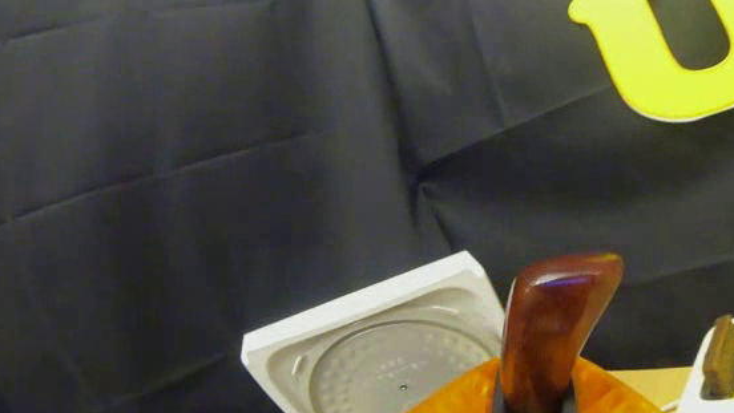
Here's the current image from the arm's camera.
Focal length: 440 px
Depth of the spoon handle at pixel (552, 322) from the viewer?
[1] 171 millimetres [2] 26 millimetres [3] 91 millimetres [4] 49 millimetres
3

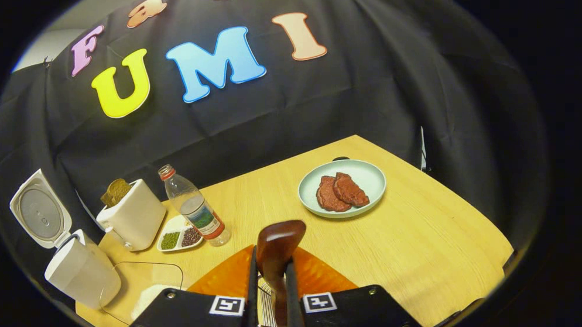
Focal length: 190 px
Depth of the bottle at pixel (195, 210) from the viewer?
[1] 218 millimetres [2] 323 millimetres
2

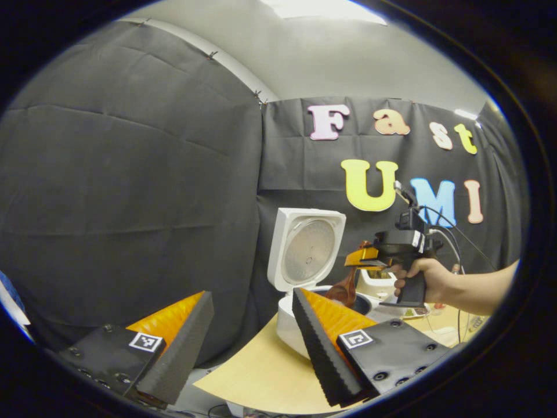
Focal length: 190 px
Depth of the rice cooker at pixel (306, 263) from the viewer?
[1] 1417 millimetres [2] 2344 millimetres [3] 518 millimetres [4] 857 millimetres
3

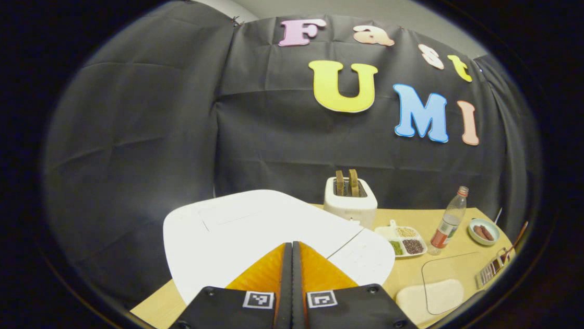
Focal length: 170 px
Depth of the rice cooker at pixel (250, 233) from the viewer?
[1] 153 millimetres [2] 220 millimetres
2

